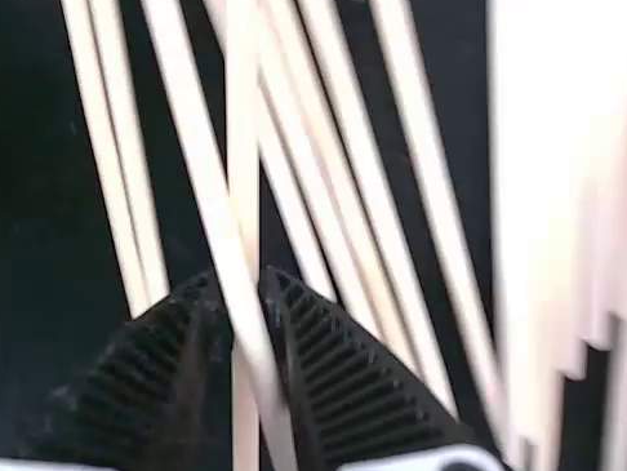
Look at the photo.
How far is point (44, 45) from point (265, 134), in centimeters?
Roughly 5.6 centimeters.

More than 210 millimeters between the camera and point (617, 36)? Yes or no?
No.

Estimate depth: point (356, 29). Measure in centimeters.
Roughly 13.6 centimeters.

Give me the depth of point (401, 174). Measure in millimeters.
Roughly 151 millimeters.

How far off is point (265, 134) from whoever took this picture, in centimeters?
Roughly 14.4 centimeters.

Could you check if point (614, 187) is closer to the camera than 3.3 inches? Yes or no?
No.

